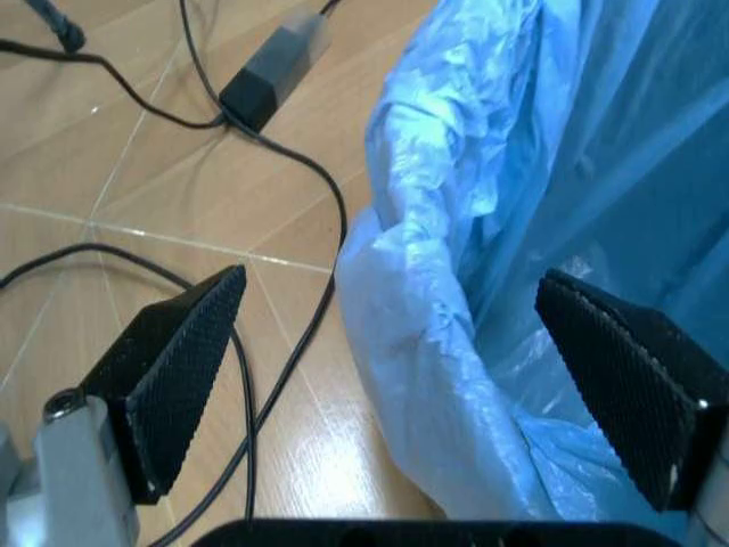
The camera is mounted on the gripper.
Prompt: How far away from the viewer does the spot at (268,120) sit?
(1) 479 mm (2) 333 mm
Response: (1)

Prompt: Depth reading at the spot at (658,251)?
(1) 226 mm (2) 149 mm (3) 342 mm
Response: (1)

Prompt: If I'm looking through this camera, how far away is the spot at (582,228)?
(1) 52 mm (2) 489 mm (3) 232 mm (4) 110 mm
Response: (3)

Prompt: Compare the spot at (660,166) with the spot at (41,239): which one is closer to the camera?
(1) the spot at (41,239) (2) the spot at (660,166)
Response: (2)

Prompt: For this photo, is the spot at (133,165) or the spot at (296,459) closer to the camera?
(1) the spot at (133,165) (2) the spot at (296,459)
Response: (2)

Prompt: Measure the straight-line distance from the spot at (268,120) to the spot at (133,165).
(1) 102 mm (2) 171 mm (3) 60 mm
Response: (2)

